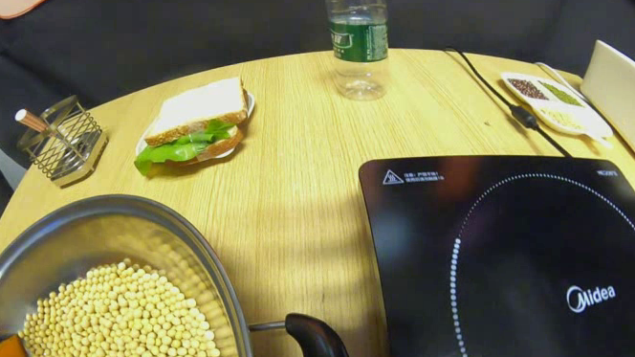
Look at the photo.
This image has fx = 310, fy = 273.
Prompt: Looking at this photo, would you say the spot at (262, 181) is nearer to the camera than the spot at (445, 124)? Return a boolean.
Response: true

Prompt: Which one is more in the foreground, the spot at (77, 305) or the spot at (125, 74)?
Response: the spot at (77, 305)

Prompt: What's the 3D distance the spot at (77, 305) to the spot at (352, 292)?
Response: 21.0 centimeters

